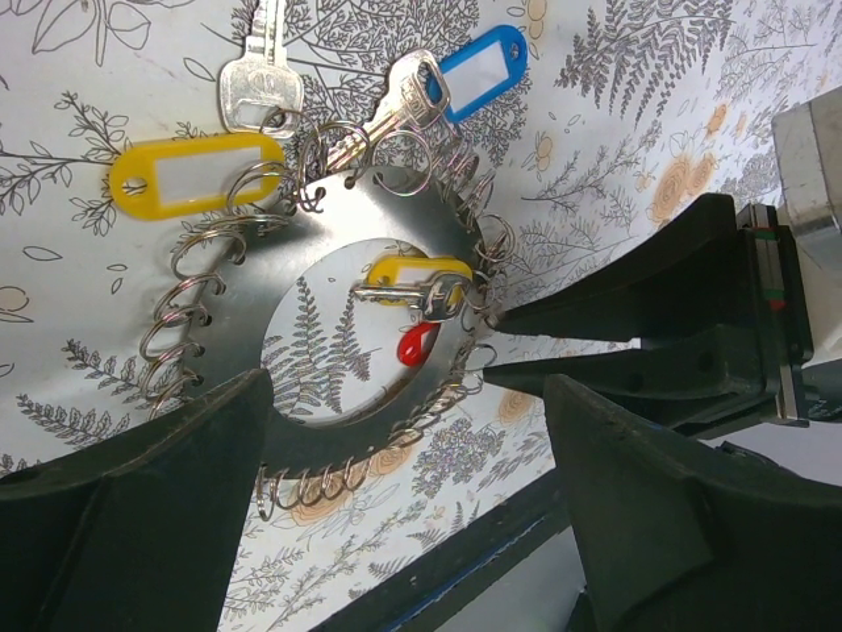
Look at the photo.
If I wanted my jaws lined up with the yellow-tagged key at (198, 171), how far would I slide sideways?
Around 59 mm left.

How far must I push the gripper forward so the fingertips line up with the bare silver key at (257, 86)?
63 mm or so.

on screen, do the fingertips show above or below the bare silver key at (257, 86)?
In the shot, the fingertips are below the bare silver key at (257, 86).

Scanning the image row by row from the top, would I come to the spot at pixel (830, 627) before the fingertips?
No.

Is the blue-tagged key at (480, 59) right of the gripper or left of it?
My answer: right.

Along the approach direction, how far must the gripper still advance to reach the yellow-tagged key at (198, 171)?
Roughly 44 mm.

